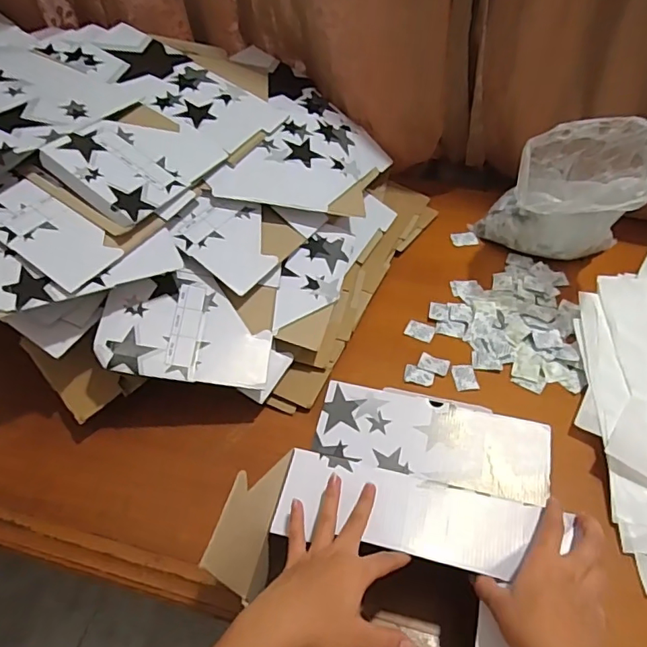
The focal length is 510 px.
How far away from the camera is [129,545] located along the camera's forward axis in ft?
1.840

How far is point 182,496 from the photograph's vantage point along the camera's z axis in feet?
1.978

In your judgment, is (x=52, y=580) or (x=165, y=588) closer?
(x=165, y=588)

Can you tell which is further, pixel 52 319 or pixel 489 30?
pixel 489 30

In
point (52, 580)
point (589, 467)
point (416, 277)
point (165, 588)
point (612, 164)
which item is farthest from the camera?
point (52, 580)

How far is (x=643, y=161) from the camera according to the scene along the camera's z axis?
60.8 centimetres

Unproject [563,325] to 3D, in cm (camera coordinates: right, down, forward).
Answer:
(34.5, 0.3, 73.4)

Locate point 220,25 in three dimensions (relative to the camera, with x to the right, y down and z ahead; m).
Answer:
(-0.183, -0.529, 0.910)

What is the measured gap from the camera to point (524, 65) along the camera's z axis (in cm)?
75.8

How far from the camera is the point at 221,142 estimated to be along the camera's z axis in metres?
0.713

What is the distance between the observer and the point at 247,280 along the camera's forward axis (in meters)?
0.657

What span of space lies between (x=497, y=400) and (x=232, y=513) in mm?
395

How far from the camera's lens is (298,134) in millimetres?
765

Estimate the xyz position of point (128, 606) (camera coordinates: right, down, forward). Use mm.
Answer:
(-465, 674, 1218)

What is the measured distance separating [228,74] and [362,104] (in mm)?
226

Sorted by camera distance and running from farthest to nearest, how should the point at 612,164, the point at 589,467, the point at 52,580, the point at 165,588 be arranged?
the point at 52,580
the point at 612,164
the point at 589,467
the point at 165,588

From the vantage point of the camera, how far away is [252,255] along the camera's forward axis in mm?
676

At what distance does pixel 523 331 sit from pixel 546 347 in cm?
3.7

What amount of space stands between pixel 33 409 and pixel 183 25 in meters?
0.706

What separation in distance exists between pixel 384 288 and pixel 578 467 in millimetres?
354

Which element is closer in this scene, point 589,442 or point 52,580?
point 589,442

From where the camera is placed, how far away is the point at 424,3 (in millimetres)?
734

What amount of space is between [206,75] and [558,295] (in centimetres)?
63.5
